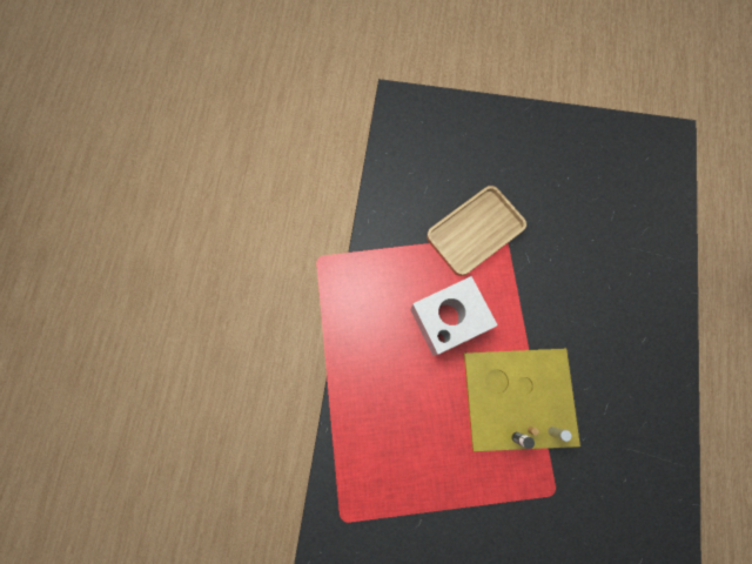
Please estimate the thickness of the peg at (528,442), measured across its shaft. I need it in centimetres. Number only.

1.7

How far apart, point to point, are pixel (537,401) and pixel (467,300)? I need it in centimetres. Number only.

19.9

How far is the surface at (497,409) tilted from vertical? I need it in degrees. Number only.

90

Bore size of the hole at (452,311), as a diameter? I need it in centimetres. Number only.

4.3

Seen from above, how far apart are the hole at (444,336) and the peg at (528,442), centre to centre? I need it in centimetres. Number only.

19.2

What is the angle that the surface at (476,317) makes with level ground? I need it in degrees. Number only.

0

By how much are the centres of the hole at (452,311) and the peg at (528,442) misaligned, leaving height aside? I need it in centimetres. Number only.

21.6

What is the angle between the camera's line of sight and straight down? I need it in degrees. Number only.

13

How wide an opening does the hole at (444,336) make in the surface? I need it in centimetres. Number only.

2.1

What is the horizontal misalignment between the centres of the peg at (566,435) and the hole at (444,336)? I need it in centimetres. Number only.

22.5

